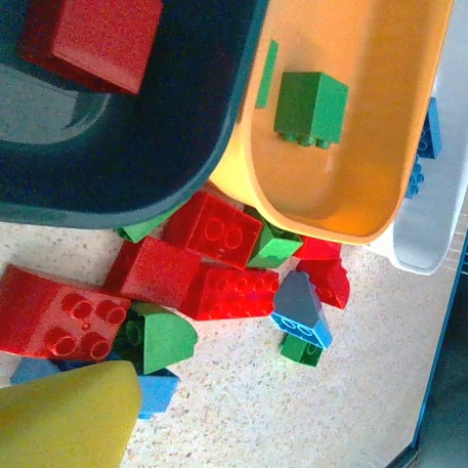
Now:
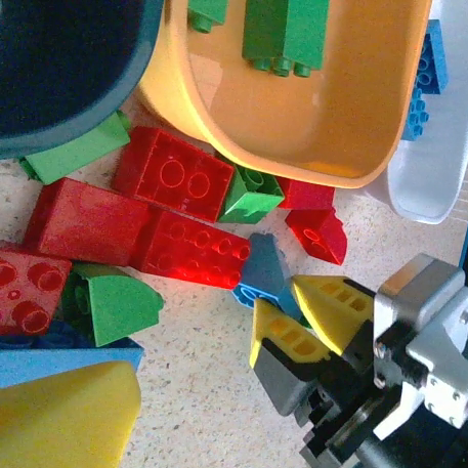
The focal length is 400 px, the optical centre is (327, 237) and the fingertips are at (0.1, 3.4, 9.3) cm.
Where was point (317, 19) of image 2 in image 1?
[338, 103]
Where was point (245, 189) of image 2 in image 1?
[271, 236]
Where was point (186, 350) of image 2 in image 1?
[205, 382]
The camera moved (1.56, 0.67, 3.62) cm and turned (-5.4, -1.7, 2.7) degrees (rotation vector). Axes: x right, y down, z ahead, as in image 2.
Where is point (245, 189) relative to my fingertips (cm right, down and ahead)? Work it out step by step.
Match in image 1: (271, 236)
Lens distortion: small
Corrected for the turn = (271, 236) rotated by (5.4, 1.7, -2.7) degrees = (282, 201)
Parallax in x = 282 - 245 = 37 px
Pixels from centre = 282 - 327 = -45 px
Depth = (focal length · move right - pixels from centre · move ahead) / parallax = (400 · 1.56 - (-45) · 3.62) / 37 = (624 - (-162.9)) / 37 = 786.9 / 37 = 21.3 cm
Right of the camera = (x - centre x) · depth / focal length = (245 - 327) · 21.3 / 400 = -4.4 cm
Down from the camera = (y - centre y) · depth / focal length = (189 - 237) · 21.3 / 400 = -2.6 cm
From the fingertips = (right, down, depth) - fingertips = (-4.4, -2.6, 21.3) - (0.1, 3.4, 9.3) = (-4.5, -6.0, 12.0) cm
Would the fingertips close on that exact spot? no
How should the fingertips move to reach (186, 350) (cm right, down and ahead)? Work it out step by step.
Match in image 1: (205, 382)
Lens distortion: small
Corrected for the turn = (205, 382) rotated by (5.4, 1.7, -2.7) degrees = (227, 345)
Parallax in x = 227 - 186 = 41 px
Pixels from centre = 227 - 327 = -100 px
Depth = (focal length · move right - pixels from centre · move ahead) / parallax = (400 · 1.56 - (-100) · 3.62) / 41 = (624 - (-362)) / 41 = 986 / 41 = 24.0 cm
Right of the camera = (x - centre x) · depth / focal length = (186 - 327) · 24.0 / 400 = -8.5 cm
Down from the camera = (y - centre y) · depth / focal length = (350 - 237) · 24.0 / 400 = 6.8 cm
From the fingertips = (right, down, depth) - fingertips = (-8.5, 6.8, 24.0) - (0.1, 3.4, 9.3) = (-8.6, 3.4, 14.7) cm
Would the fingertips close on that exact spot? no
